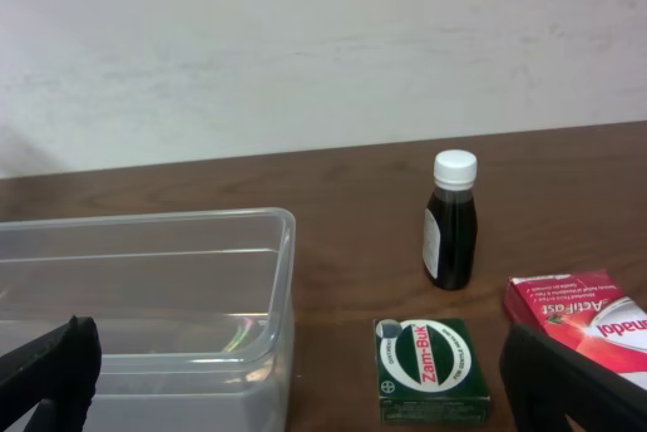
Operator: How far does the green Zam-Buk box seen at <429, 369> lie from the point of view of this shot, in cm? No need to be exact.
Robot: 25
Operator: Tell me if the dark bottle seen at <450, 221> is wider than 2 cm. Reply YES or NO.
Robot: YES
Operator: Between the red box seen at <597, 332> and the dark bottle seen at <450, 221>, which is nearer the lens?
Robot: red box
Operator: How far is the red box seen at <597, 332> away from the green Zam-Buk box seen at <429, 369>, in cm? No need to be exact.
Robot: 11
